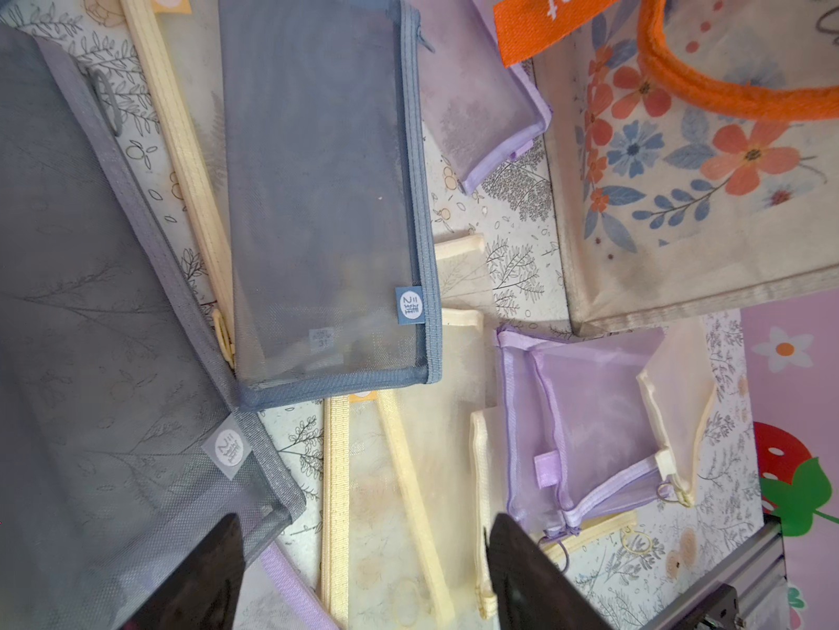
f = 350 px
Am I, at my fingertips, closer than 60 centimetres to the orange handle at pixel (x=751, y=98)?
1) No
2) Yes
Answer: 2
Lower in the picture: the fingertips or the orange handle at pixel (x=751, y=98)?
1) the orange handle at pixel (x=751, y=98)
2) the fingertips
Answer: 2
